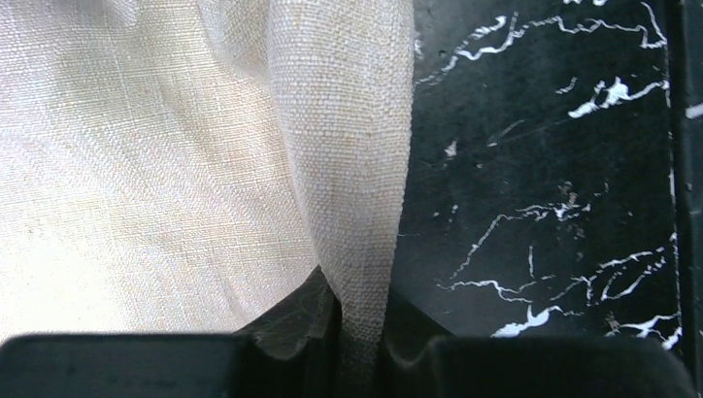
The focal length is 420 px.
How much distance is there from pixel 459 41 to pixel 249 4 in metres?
0.079

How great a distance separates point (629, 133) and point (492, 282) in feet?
0.289

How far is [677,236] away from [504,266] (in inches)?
3.50

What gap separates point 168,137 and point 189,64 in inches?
1.04

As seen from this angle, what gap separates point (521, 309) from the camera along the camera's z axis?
0.656 ft

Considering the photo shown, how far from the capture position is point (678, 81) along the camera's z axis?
0.176 meters

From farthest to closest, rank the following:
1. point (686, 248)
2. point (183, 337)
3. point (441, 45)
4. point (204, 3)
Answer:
point (686, 248), point (441, 45), point (204, 3), point (183, 337)

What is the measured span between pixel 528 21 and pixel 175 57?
13.0 centimetres

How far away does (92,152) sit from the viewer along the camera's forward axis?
0.482ft

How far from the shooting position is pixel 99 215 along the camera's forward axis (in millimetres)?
155

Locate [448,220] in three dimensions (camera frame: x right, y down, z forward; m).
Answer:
(0.042, 0.010, 0.182)

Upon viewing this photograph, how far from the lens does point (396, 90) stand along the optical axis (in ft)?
0.319

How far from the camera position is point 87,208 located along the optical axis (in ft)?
0.503

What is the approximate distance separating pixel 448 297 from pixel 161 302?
12.4 centimetres

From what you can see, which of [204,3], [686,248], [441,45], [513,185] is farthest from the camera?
[686,248]

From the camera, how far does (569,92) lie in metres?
0.171

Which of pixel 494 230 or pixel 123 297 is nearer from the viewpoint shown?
pixel 123 297

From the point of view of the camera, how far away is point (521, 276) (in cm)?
19.5

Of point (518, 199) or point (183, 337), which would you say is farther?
point (518, 199)

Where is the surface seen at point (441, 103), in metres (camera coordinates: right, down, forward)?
(0.036, -0.038, 0.167)

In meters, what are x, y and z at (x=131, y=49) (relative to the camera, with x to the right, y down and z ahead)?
(-0.072, -0.049, 0.138)

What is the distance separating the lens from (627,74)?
172 millimetres

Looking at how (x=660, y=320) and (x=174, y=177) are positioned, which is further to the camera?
(x=660, y=320)
